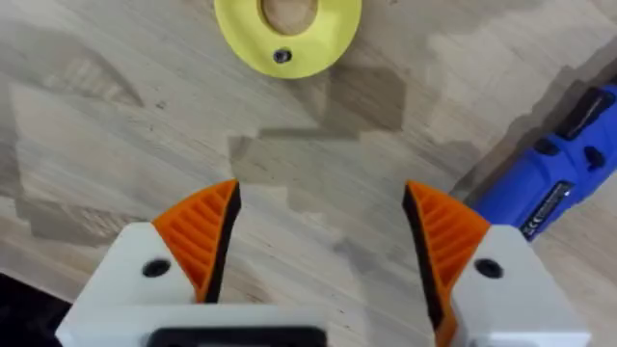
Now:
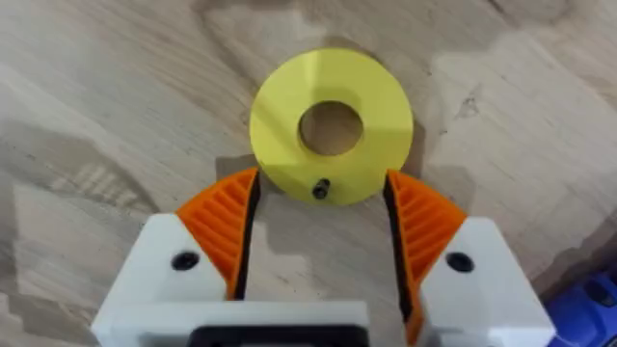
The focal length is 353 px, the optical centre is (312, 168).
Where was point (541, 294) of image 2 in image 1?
[499, 165]
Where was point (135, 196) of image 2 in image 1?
[120, 88]
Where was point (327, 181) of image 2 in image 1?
[288, 51]
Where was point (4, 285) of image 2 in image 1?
[11, 189]
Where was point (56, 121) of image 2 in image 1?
[42, 17]
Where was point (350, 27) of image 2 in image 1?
out of view
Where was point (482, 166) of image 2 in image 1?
[433, 35]
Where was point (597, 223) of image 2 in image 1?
[544, 87]
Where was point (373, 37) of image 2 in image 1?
out of view
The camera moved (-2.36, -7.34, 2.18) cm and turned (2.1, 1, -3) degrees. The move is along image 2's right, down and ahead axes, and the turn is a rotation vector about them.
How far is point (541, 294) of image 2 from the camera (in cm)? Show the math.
Same point in image 1: (499, 165)
Lens distortion: small
With the camera's turn undone = (499, 165) rotated by (-2.1, -1, 3) degrees = (491, 187)
Parallax in y = 187 − 294 = -107 px
Pixels from centre = 187 − 168 = 19 px
Depth = (focal length × move down − pixels from centre × move ahead) / parallax = (353 × (-7.34) − 19 × 2.18) / (-107) = (-2591.02 − 41.42) / (-107) = -2632.44 / (-107) = 24.6 cm
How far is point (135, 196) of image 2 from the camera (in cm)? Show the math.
Same point in image 1: (120, 88)
Lens distortion: small
With the camera's turn undone = (120, 88) rotated by (-2.1, -1, 3) degrees = (118, 91)
Parallax in y = 91 − 196 = -105 px
Pixels from centre = 91 − 168 = -77 px
Depth = (focal length × move down − pixels from centre × move ahead) / parallax = (353 × (-7.34) − (-77) × 2.18) / (-105) = (-2591.02 − (-167.86)) / (-105) = -2423.16 / (-105) = 23.1 cm
